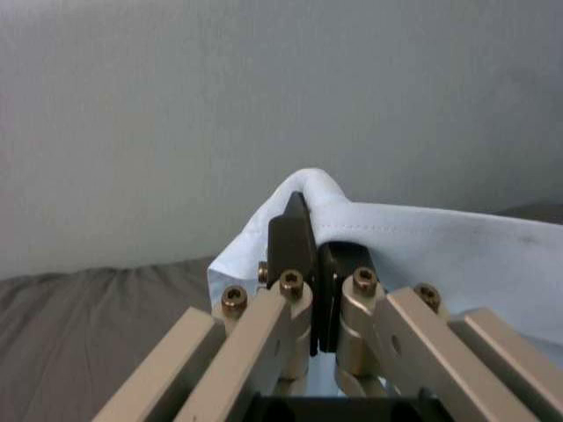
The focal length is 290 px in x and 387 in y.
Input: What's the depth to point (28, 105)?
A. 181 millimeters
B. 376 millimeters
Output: B. 376 millimeters
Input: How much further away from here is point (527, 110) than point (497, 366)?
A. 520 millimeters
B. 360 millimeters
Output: B. 360 millimeters
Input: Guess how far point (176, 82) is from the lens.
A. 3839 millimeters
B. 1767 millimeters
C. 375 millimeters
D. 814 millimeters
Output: C. 375 millimeters
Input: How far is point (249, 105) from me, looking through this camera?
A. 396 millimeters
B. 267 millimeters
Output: A. 396 millimeters
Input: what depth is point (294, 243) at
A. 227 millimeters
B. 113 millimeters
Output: B. 113 millimeters
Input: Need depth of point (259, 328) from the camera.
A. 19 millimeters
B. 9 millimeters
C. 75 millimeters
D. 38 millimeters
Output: C. 75 millimeters
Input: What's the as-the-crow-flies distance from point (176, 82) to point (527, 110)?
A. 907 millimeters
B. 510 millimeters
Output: B. 510 millimeters
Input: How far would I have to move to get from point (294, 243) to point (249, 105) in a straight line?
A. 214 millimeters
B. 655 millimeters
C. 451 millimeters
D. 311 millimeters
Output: D. 311 millimeters
